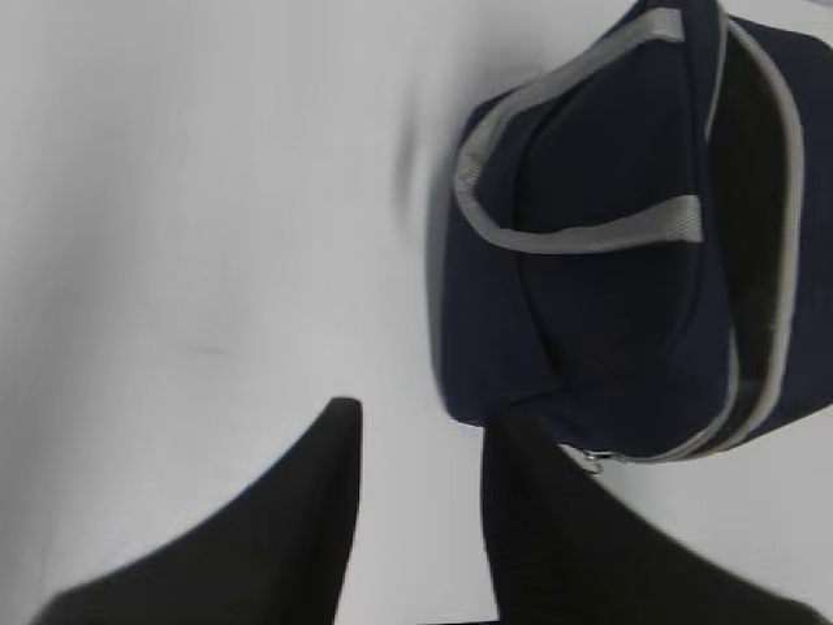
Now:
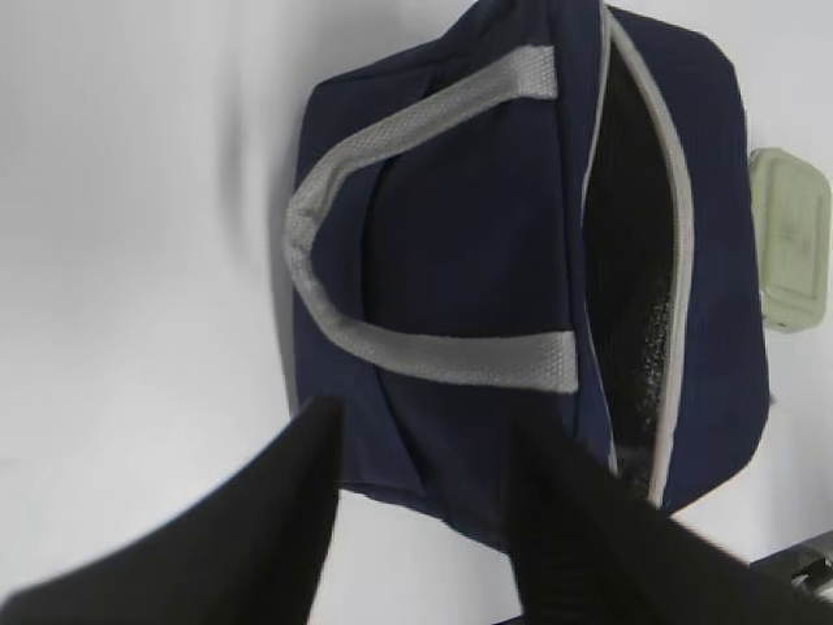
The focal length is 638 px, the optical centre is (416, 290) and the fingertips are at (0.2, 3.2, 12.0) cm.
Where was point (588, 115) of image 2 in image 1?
[712, 55]
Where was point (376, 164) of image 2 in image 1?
[534, 112]
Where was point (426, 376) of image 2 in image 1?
[567, 252]
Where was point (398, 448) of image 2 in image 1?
[536, 349]
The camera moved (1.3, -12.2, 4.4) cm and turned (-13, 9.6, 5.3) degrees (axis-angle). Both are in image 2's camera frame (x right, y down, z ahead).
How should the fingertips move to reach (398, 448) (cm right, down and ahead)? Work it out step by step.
Match in image 1: (536, 349)
Lens distortion: small
Without the rotation = (536, 349) rotated by (13, -9.6, -5.3) degrees = (426, 197)
Disparity in y = 197 − 448 = -251 px
Pixels from centre = 197 − 290 = -93 px
Depth = (focal length × move down − pixels from centre × move ahead) ÷ disparity = (638 × (-12.2) − (-93) × 4.4) ÷ (-251) = (-7783.6 − (-409.2)) ÷ (-251) = -7374.4 ÷ (-251) = 29.4 cm
Right of the camera = (x − centre x) × depth ÷ focal length = (398 − 416) × 29.4 ÷ 638 = -0.8 cm
Down from the camera = (y − centre y) × depth ÷ focal length = (448 − 290) × 29.4 ÷ 638 = 7.3 cm
From the fingertips = (right, down, depth) − fingertips = (-0.8, 7.3, 29.4) − (0.2, 3.2, 12.0) = (-1.0, 4.1, 17.4) cm
Would closing now pinch that exact spot? no
